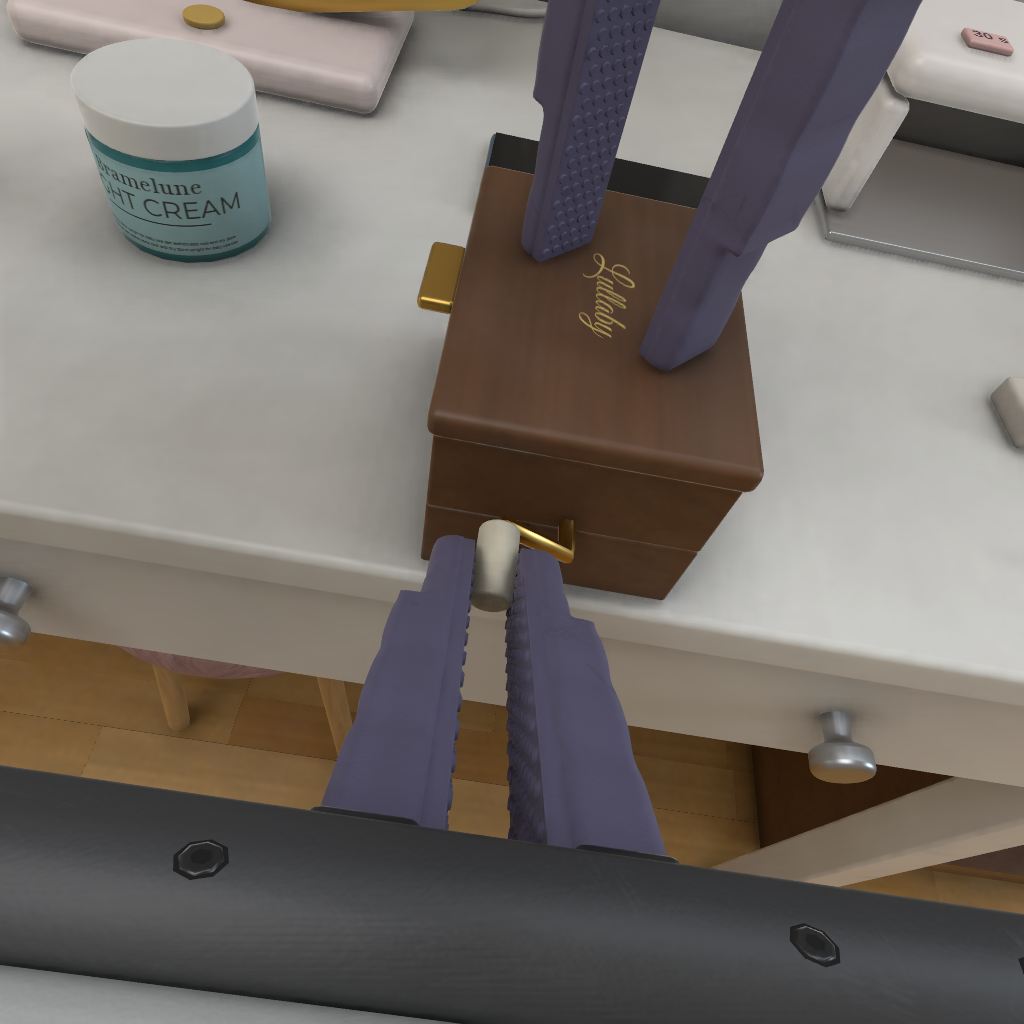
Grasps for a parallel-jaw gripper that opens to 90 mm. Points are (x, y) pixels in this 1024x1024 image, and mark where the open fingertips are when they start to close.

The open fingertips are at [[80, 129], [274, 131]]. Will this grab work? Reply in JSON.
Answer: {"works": true}

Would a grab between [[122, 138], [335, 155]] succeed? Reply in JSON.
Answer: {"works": false, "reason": "finger_hits_object"}

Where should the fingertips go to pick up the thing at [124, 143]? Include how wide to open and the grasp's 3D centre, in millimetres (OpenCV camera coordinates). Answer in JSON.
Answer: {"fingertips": [[65, 159], [288, 148]], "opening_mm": 90, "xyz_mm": [-143, -155, 310]}

